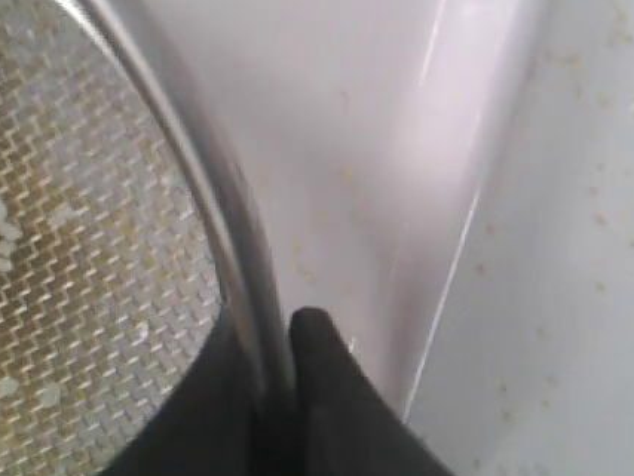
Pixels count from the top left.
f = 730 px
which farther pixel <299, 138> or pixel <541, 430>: Pixel <541, 430>
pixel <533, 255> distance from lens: 161 mm
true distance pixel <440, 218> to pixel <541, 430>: 58 mm
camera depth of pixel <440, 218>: 153 mm
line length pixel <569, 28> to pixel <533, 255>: 48 mm
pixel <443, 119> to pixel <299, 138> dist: 29 mm
